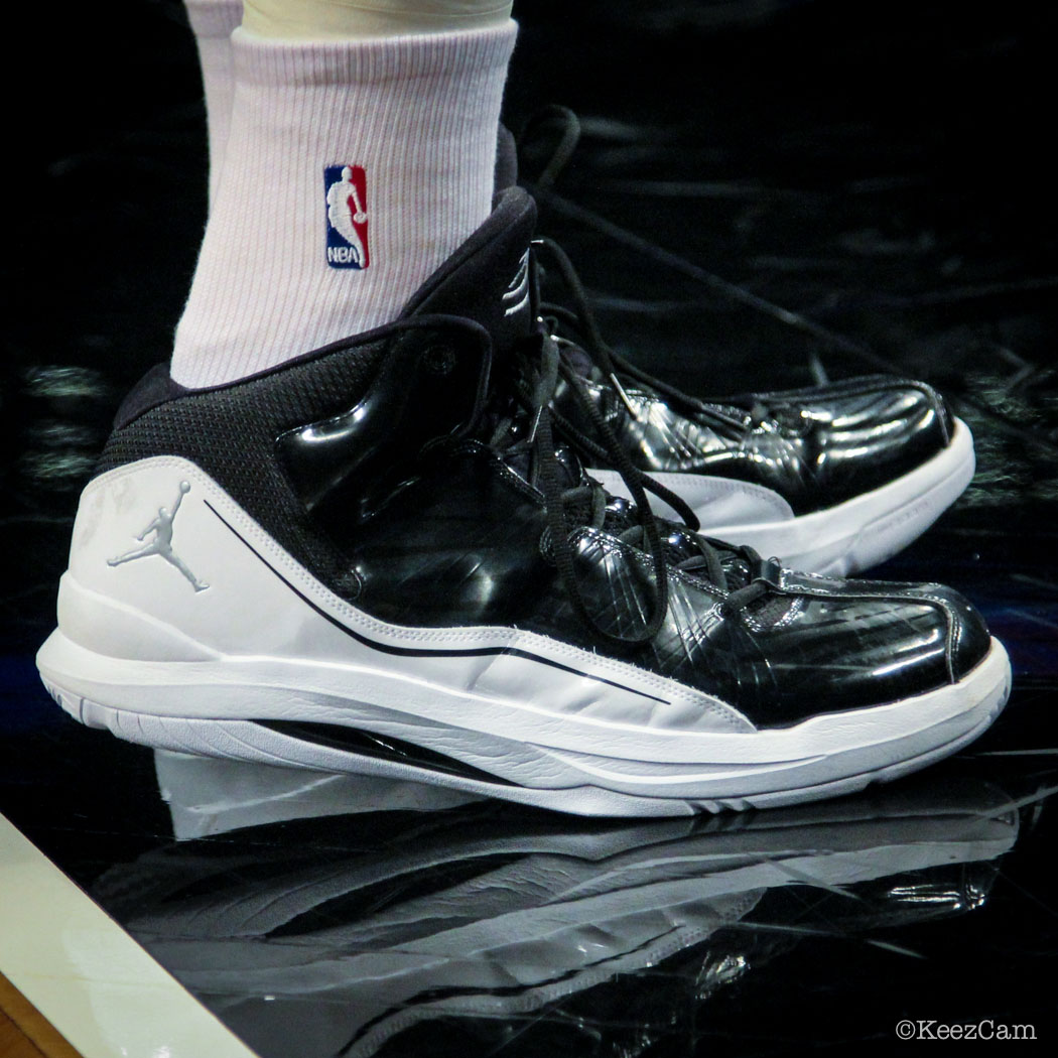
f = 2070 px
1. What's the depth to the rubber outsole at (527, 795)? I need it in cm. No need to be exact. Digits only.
72
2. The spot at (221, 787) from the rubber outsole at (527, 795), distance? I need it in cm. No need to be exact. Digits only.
11
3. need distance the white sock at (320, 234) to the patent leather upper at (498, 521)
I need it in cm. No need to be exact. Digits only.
12
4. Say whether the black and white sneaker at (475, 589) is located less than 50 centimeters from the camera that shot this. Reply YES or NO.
NO
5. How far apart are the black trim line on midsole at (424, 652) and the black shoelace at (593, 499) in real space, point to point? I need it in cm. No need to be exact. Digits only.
8
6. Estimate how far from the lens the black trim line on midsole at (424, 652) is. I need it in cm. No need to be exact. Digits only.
71
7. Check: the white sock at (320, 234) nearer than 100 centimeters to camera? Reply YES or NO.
YES
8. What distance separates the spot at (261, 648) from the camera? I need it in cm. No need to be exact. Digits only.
71
